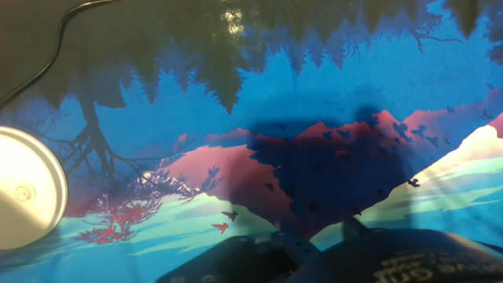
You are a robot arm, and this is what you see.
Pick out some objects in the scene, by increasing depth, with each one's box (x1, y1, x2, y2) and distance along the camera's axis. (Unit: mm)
1. white round lid: [0, 127, 68, 250]; 395 mm
2. black cable: [0, 0, 120, 110]; 399 mm

